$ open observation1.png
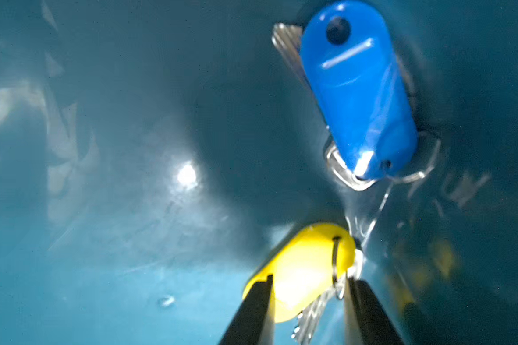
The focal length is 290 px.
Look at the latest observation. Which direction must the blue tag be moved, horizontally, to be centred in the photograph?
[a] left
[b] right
a
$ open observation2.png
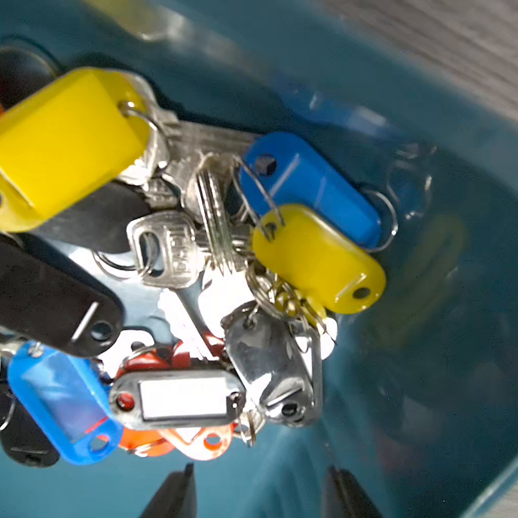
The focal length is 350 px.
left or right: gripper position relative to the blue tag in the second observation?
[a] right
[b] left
a
